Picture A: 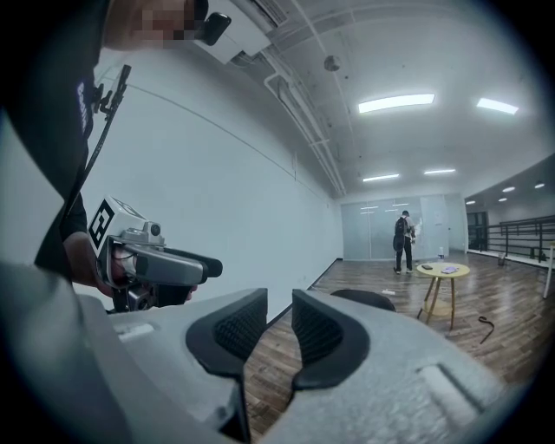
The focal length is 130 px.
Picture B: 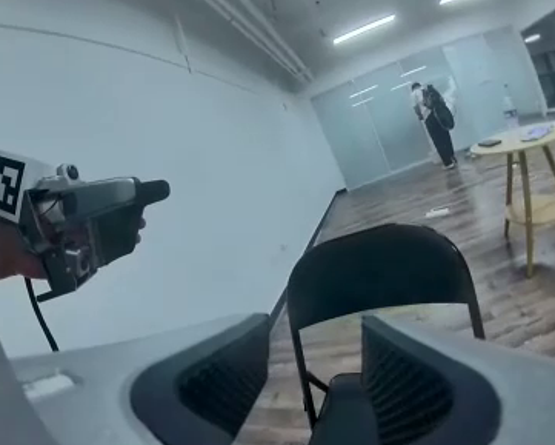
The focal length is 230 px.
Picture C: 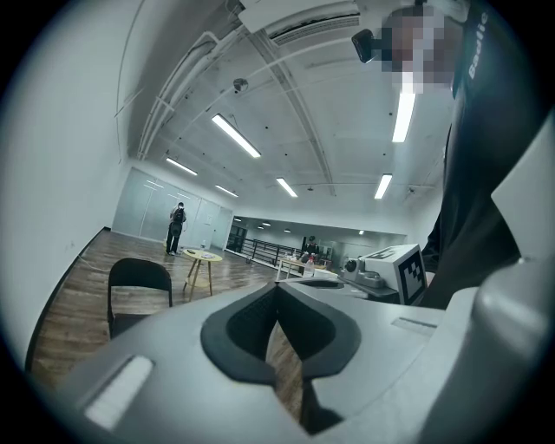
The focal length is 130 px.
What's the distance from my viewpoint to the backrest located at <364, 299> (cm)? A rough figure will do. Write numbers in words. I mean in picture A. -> Fifty-nine centimetres
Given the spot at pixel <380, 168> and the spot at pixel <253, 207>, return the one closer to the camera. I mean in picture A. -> The spot at pixel <253, 207>
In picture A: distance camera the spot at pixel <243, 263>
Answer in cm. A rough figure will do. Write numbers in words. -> One hundred sixteen centimetres
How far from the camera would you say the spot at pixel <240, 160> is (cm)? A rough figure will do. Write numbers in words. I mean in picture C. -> Four hundred twenty-nine centimetres
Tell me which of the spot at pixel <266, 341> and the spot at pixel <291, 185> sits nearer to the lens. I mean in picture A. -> The spot at pixel <266, 341>
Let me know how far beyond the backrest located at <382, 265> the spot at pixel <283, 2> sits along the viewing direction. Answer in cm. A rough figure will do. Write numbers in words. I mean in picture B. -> Two hundred twenty-six centimetres
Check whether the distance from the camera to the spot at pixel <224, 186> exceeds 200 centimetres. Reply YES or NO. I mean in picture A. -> NO
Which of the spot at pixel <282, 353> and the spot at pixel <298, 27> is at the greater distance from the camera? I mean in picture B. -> The spot at pixel <298, 27>
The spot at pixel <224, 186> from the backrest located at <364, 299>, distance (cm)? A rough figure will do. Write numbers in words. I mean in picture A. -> One hundred twenty-eight centimetres
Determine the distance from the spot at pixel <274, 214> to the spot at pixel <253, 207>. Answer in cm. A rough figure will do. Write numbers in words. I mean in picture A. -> Thirty-seven centimetres
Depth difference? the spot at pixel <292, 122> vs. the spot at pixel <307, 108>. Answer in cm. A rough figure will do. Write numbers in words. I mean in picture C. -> Fifty-eight centimetres
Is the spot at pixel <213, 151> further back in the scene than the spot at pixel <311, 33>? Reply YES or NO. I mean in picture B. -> NO
